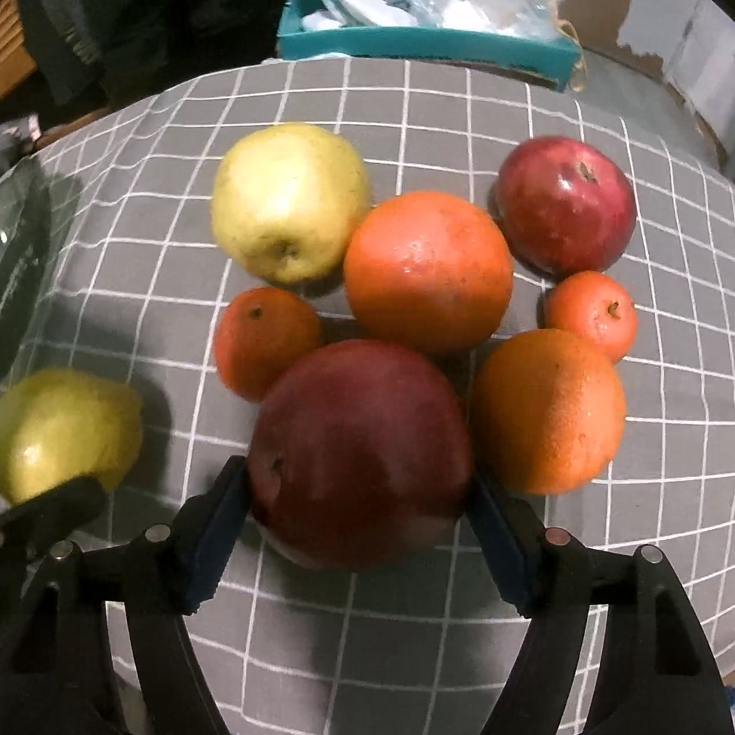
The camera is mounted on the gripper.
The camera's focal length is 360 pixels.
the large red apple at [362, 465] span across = 63 mm
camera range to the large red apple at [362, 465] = 82 mm
